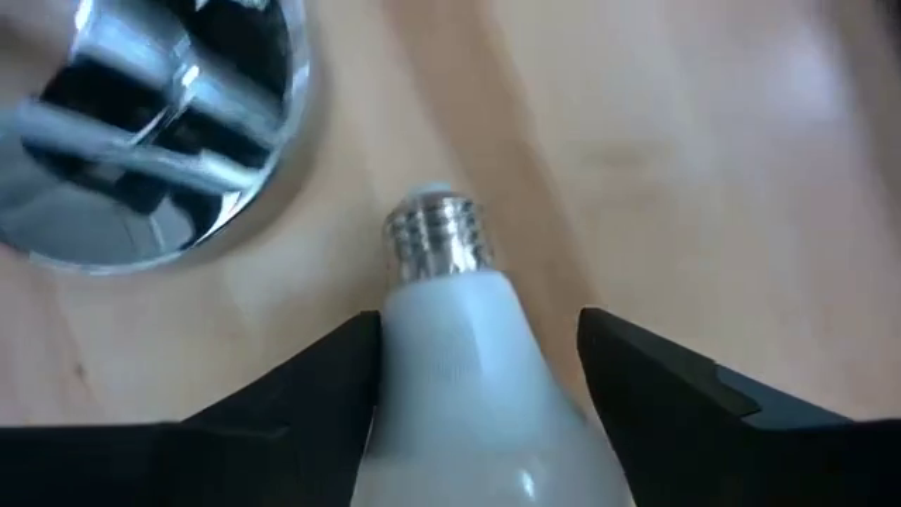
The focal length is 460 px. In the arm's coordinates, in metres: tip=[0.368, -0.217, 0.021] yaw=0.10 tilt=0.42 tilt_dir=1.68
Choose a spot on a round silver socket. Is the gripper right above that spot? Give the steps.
Round silver socket: at (155, 127)
Going straight down, the gripper lands at: (492, 329)
Offset right in the picture ≈ -0.084 m
Offset up in the picture ≈ 0.049 m
Picture right, in the arm's axes = (cos(yaw), sin(yaw)) = (cos(0.10), sin(0.10)) = (0.995, 0.100)
Picture up, in the arm's axes = (-sin(yaw), cos(yaw)) = (-0.100, 0.995)
Move = offset right * picture right + offset up * picture up = -0.084 * (0.995, 0.100) + 0.049 * (-0.100, 0.995) = (-0.088, 0.040) m
New position = tip + move = (0.368, -0.217) + (-0.088, 0.040) = (0.280, -0.177) m
Length of the move = sqrt((-0.088)^2 + 0.040^2) = 0.097 m
Lined up (within 0.02 m)? 0.097 >= 0.02, so no
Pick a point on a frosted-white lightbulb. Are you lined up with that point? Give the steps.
Frosted-white lightbulb: at (451, 368)
Going straight down, the gripper lands at: (492, 329)
Offset right in the picture ≈ -0.010 m
Offset up in the picture ≈ -0.006 m
Picture right, in the arm's axes = (cos(yaw), sin(yaw)) = (cos(0.10), sin(0.10)) = (0.995, 0.100)
Picture up, in the arm's axes = (-sin(yaw), cos(yaw)) = (-0.100, 0.995)
Move = offset right * picture right + offset up * picture up = -0.010 * (0.995, 0.100) + (-0.006) * (-0.100, 0.995) = (-0.009, -0.007) m
New position = tip + move = (0.368, -0.217) + (-0.009, -0.007) = (0.359, -0.224) m
Length of the move = sqrt((-0.009)^2 + (-0.007)^2) = 0.011 m
Lined up (within 0.02 m)? 0.011 < 0.02, so yes
